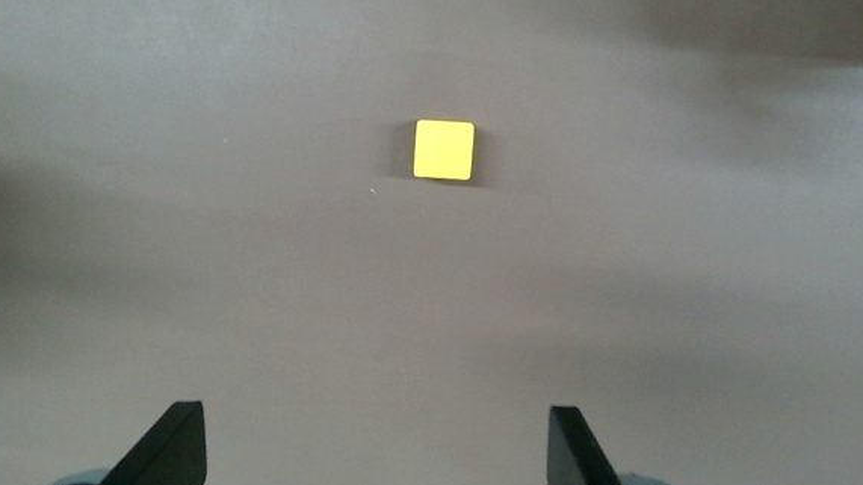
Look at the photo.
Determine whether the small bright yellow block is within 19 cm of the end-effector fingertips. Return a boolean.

False

